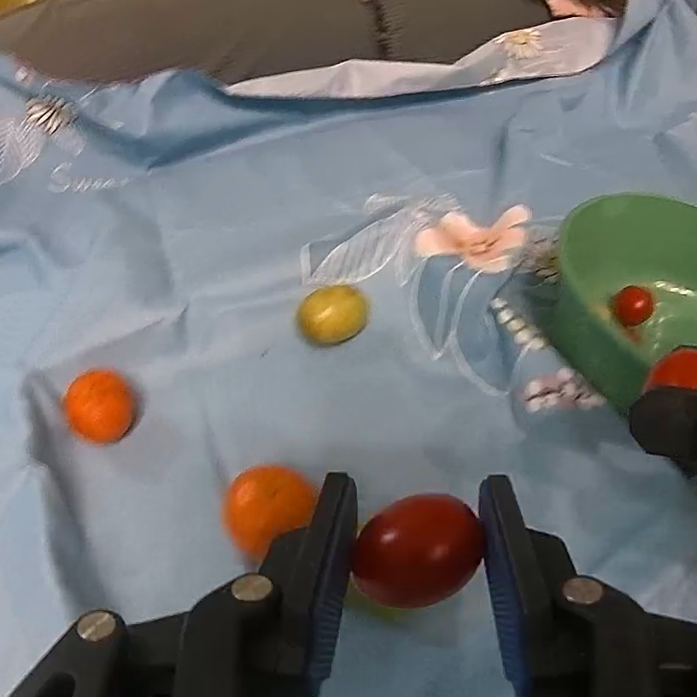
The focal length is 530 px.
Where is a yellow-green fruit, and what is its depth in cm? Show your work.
Position in the image: (332, 313)
Endpoints: (300, 333), (365, 296)
Span in the image = √((365 - 300)² + (333 - 296)²) = 75 px
Real span ≈ 4.6 cm
Depth = focal length × real span / span in the image = 530 × 4.6 / 75 = 32.5 cm
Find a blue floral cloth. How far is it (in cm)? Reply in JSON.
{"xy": [183, 244], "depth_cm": 37.0}
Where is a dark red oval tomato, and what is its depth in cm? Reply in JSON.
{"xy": [418, 551], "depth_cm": 10.3}
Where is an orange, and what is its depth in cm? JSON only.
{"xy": [270, 505], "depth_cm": 21.0}
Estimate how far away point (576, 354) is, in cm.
28.0
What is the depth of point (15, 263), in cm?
34.4
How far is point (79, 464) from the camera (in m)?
0.245
